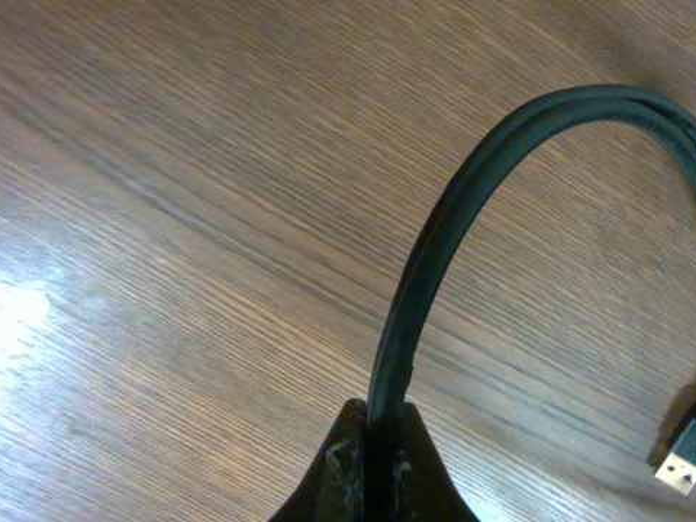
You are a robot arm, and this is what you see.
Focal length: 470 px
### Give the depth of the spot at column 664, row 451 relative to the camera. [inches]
6.8 in

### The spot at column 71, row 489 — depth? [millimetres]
201 mm

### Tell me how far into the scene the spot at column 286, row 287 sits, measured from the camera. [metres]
0.178 m

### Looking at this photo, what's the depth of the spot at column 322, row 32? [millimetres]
163 mm

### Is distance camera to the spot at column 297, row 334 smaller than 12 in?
yep

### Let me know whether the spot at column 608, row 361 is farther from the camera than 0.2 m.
nope

